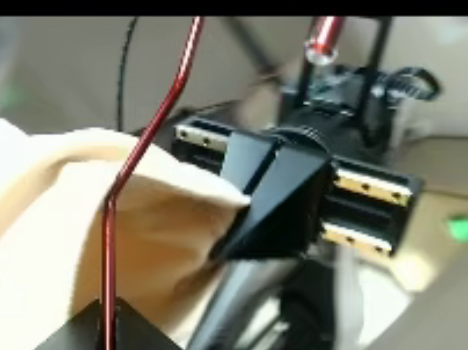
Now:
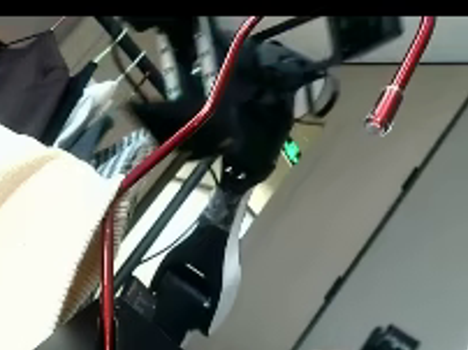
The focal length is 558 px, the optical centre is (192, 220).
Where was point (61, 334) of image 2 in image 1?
on the gripper
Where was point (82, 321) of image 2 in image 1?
on the gripper
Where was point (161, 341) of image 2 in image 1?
on the gripper
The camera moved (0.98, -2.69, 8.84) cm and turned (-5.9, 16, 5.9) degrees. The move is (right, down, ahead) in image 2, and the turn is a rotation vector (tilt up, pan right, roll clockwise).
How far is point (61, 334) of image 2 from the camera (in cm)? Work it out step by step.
Same point in image 1: it moves with the camera, so can't triangulate
Depth by eye ≈ 13.0 cm
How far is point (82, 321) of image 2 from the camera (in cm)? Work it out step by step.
Same point in image 1: it moves with the camera, so can't triangulate
Depth by eye ≈ 13.9 cm
